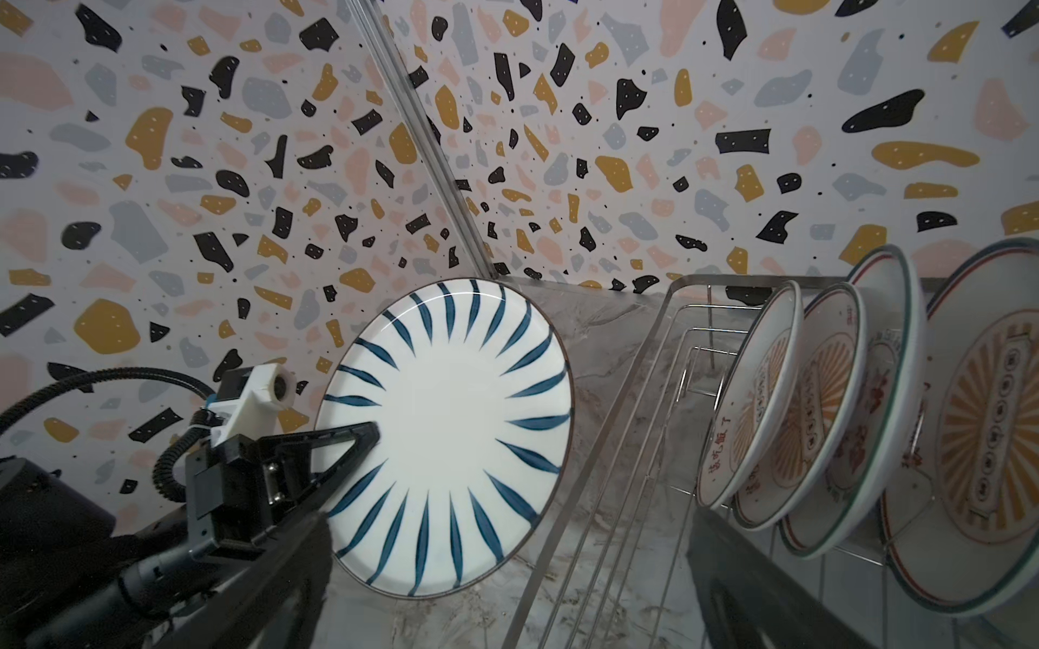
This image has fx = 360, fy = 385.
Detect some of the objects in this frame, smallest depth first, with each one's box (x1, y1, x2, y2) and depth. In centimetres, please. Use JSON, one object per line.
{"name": "white patterned plate", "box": [780, 245, 925, 558], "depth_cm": 16.8}
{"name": "white patterned plate", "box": [733, 282, 867, 530], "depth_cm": 21.7}
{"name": "white patterned plate", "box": [696, 281, 804, 508], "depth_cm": 29.9}
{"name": "metal dish rack", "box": [503, 275, 902, 649], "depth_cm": 32.5}

